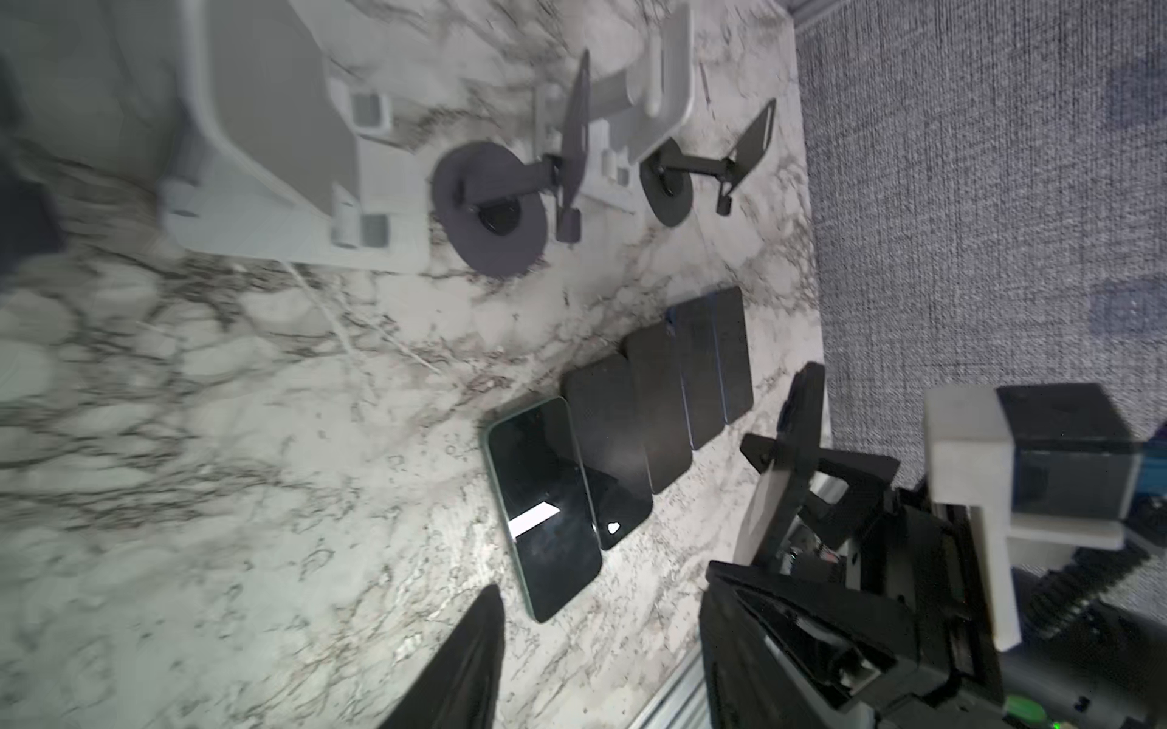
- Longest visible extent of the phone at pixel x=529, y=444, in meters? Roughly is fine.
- Roughly 0.15 m
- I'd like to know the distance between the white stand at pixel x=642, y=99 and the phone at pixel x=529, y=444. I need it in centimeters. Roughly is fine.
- Roughly 22 cm
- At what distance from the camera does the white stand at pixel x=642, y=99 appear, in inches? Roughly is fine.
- Roughly 10 in
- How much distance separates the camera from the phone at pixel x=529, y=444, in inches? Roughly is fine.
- Roughly 11 in
